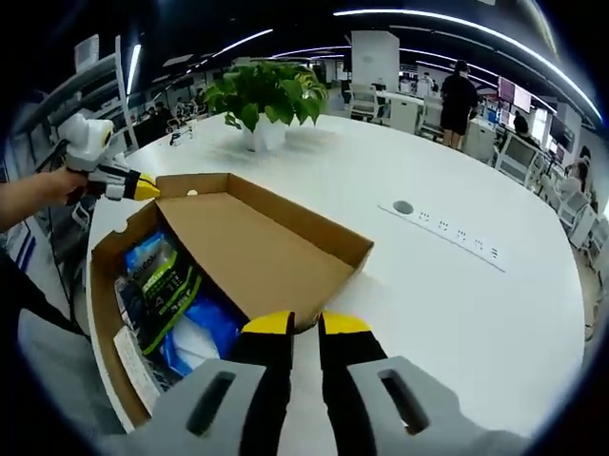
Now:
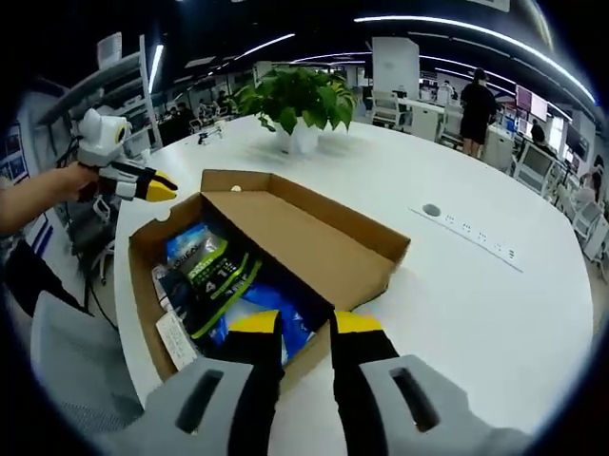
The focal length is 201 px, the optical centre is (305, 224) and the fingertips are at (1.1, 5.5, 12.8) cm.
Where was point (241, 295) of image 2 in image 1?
[185, 311]
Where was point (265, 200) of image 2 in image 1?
[223, 203]
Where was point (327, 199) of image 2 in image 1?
[285, 200]
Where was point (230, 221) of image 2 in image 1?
[175, 234]
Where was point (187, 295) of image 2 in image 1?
[140, 310]
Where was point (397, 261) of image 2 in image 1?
[357, 266]
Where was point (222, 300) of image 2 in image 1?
[168, 316]
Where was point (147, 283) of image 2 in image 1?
[107, 297]
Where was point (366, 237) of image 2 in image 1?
[327, 241]
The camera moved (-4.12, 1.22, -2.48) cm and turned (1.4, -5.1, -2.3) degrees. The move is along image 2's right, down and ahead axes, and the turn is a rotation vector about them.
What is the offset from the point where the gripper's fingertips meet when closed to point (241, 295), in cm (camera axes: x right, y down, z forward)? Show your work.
Match in image 1: (185, 311)
Lens distortion: too large to triangulate
Depth by eye ≈ 18.7 cm
Right of the camera ≈ -6.4 cm
Down from the camera ≈ 7.2 cm
From the fingertips = (right, down, depth) - fingertips = (-6.4, 7.2, 18.7) - (1.1, 5.5, 12.8) = (-7.5, 1.7, 5.9) cm
If I closed now, would that point be between the fingertips? no
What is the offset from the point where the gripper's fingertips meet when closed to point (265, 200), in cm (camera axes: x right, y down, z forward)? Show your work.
Match in image 1: (223, 203)
Lens distortion: too large to triangulate
Depth by eye ≈ 35.4 cm
Right of the camera = (x - centre x) * depth / focal length = (265 - 305) * 35.4 / 201 = -7.0 cm
Down from the camera = (y - centre y) * depth / focal length = (200 - 224) * 35.4 / 201 = -4.2 cm
From the fingertips = (right, down, depth) - fingertips = (-7.0, -4.2, 35.4) - (1.1, 5.5, 12.8) = (-8.1, -9.7, 22.6) cm
If I closed now, would that point be between the fingertips? no
